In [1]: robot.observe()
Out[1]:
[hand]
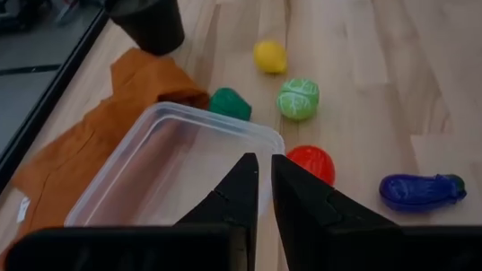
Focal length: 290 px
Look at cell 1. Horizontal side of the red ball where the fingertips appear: left
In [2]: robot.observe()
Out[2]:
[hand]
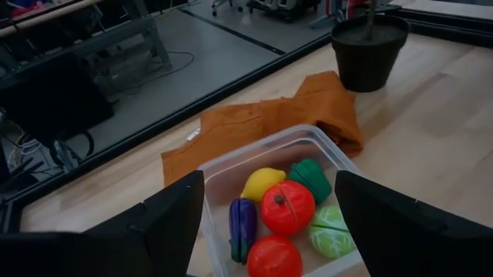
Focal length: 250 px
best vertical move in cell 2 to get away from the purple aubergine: up
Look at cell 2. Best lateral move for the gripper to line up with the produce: right.
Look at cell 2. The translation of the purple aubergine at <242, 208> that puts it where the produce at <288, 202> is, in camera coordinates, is 4.8 cm right, 1.4 cm up and 3.3 cm back.
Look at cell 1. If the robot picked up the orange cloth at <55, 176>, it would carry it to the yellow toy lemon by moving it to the right in the frame.
